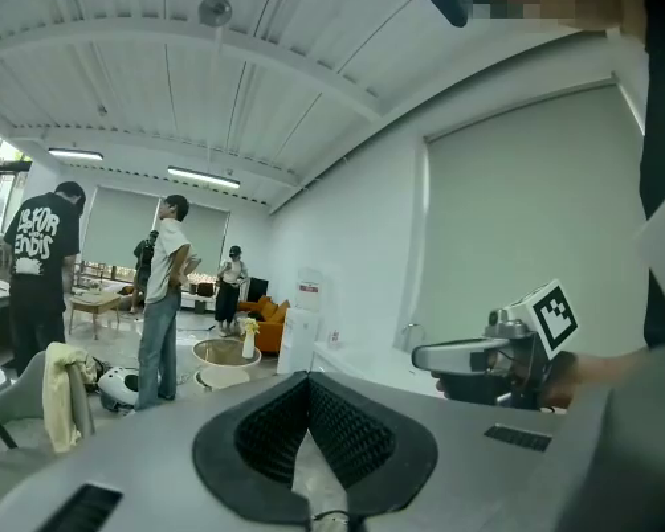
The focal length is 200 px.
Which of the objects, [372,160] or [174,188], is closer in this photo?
[372,160]

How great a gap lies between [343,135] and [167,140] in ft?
8.160

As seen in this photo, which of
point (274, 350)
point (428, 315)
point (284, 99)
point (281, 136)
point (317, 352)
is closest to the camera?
point (317, 352)

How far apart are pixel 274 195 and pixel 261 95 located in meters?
2.655

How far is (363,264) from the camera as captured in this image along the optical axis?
6.101ft

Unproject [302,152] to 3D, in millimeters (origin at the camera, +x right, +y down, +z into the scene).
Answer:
(-388, -1611, 2608)

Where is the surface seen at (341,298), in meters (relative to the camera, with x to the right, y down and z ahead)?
(0.091, 0.330, 2.021)

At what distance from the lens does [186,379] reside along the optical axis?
58.74 inches

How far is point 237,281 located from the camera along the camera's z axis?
311.9 centimetres

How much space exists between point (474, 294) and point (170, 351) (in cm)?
220.0

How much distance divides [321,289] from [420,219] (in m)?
1.285

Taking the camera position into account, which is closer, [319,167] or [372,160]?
[372,160]

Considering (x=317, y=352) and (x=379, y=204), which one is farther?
(x=379, y=204)

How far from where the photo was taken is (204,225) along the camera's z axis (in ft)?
13.247

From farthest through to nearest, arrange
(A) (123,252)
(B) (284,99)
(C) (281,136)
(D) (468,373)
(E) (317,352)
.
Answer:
(A) (123,252)
(C) (281,136)
(B) (284,99)
(E) (317,352)
(D) (468,373)

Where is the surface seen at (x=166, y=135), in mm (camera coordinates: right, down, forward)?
(-2277, -1917, 1973)

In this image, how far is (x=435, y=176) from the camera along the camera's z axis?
1.533 m

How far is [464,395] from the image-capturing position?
207mm

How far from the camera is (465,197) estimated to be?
4.278 feet

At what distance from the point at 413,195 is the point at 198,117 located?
8.396ft

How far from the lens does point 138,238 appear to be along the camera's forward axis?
3156 mm

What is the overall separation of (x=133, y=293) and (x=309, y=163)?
13.208 ft

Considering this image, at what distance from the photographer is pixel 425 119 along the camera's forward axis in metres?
1.464
